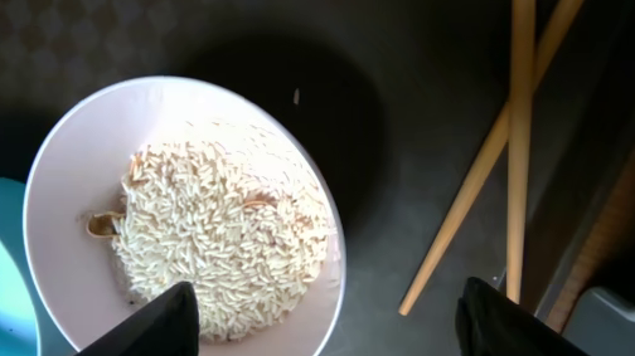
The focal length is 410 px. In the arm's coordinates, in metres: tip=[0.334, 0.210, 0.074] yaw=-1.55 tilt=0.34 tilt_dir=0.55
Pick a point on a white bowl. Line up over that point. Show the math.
White bowl: pixel (114, 122)
Spot straight below the gripper: (341, 261)
Offset right in the image ≈ -0.086 m
Offset up in the image ≈ 0.043 m
Image right, in the arm's axes = (cos(yaw), sin(yaw)) = (cos(-1.55), sin(-1.55)) = (0.021, -1.000)
Image up, in the arm's axes = (-sin(yaw), cos(yaw)) = (1.000, 0.021)
Move = offset right * image right + offset up * image up = -0.086 * (0.021, -1.000) + 0.043 * (1.000, 0.021) = (0.041, 0.087) m
Goal = tip + move = (0.334, 0.210) + (0.041, 0.087) = (0.375, 0.297) m
Length of the move = sqrt(0.041^2 + 0.087^2) = 0.096 m
Lined up to begin with (within 0.02 m)? 0.096 >= 0.02, so no
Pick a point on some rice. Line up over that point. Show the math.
Rice: pixel (222, 229)
Spot straight below the gripper: (341, 261)
Offset right in the image ≈ -0.055 m
Offset up in the image ≈ -0.002 m
Image right, in the arm's axes = (cos(yaw), sin(yaw)) = (cos(-1.55), sin(-1.55)) = (0.021, -1.000)
Image up, in the arm's axes = (-sin(yaw), cos(yaw)) = (1.000, 0.021)
Move = offset right * image right + offset up * image up = -0.055 * (0.021, -1.000) + (-0.002) * (1.000, 0.021) = (-0.003, 0.055) m
Goal = tip + move = (0.334, 0.210) + (-0.003, 0.055) = (0.331, 0.265) m
Length of the move = sqrt((-0.003)^2 + 0.055^2) = 0.055 m
Lined up to begin with (within 0.02 m)? 0.055 >= 0.02, so no
